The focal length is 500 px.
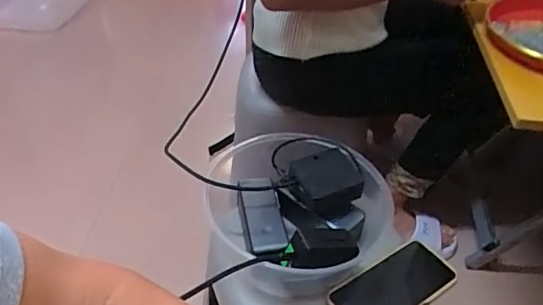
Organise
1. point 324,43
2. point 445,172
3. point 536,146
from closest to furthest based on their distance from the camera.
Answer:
point 324,43, point 536,146, point 445,172

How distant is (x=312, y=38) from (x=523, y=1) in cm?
35.9

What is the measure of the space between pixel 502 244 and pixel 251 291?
61.1 cm

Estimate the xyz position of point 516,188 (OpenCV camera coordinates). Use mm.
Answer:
(510, 75, 1038)

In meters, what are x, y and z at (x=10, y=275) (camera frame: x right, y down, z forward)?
(-0.137, 0.064, 0.262)

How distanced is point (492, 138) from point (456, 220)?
216 millimetres

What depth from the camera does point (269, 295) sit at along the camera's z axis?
0.62m

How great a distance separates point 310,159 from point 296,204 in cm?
6.6

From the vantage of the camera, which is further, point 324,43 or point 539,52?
point 324,43

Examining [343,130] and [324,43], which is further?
[343,130]

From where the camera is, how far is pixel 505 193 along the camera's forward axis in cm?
105.9

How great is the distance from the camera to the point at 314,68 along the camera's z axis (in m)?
0.86

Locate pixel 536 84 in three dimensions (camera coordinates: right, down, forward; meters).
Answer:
(0.359, -0.092, 0.676)

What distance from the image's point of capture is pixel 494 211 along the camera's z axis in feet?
3.46

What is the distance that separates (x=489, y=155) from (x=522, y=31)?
367 mm

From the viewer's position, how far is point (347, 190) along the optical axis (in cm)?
64.4

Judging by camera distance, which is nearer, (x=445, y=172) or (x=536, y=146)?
(x=536, y=146)

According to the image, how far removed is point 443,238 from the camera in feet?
3.46

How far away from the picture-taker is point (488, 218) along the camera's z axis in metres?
1.06

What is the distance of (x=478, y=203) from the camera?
1.09 metres

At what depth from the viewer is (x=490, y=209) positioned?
3.490 feet

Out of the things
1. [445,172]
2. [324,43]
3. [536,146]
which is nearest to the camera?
[324,43]

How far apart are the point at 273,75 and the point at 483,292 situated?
624mm
